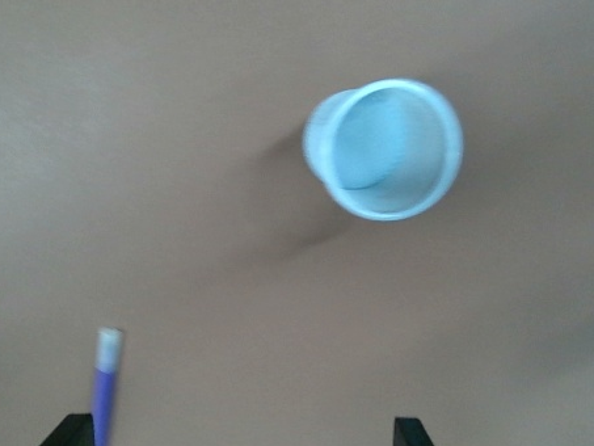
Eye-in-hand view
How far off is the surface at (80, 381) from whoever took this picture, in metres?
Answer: It's roughly 0.441 metres from the lens.
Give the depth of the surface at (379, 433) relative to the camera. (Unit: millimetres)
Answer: The camera is 493 millimetres from the surface at (379, 433).
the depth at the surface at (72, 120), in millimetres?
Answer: About 391 millimetres from the camera.
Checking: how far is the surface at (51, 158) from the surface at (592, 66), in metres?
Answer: That's roughly 0.449 metres.
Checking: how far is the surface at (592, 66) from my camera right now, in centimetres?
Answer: It's 43.3 centimetres away.
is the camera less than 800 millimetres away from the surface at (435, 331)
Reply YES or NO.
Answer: YES.
